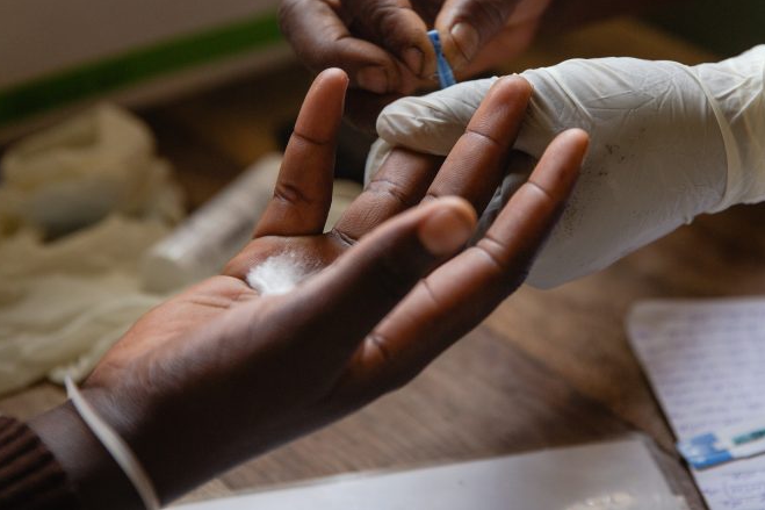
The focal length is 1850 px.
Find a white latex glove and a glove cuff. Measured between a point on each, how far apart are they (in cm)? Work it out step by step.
White latex glove: pixel (632, 146), depth: about 80.4 cm
Glove cuff: pixel (749, 122), depth: about 82.5 cm
Offset across the image: about 5.6 cm
Depth offset = 82.5 - 80.4 = 2.1 cm
Total distance = sqrt(offset across the image^2 + depth offset^2) = sqrt(5.6^2 + 2.1^2) = 6.0 cm
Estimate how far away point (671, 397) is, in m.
0.895
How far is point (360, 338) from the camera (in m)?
0.716
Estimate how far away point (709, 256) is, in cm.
100.7
